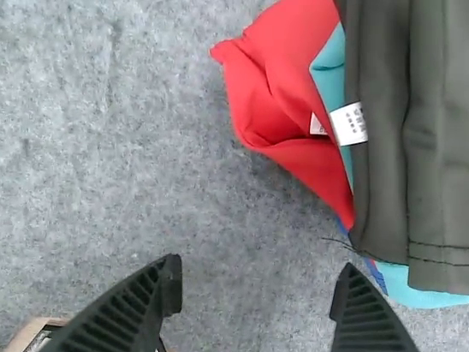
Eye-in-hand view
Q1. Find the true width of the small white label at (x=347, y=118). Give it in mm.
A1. 12 mm.

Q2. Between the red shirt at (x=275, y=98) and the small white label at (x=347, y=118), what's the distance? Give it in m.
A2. 0.047 m.

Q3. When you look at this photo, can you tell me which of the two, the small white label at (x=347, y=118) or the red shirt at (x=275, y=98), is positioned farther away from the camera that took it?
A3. The red shirt.

